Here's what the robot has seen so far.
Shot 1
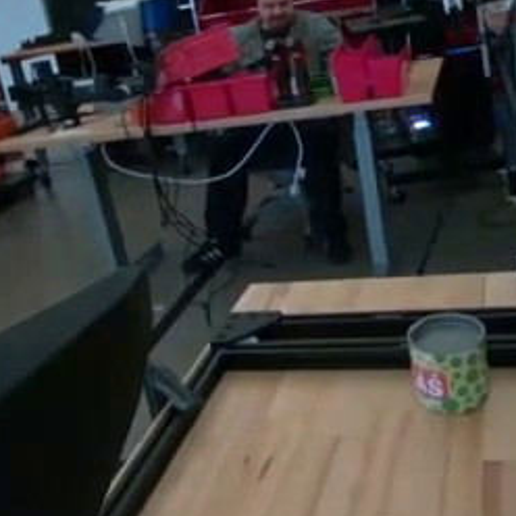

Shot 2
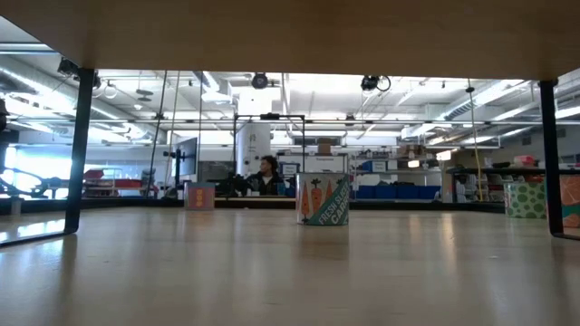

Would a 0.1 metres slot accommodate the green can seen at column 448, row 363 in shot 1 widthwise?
yes
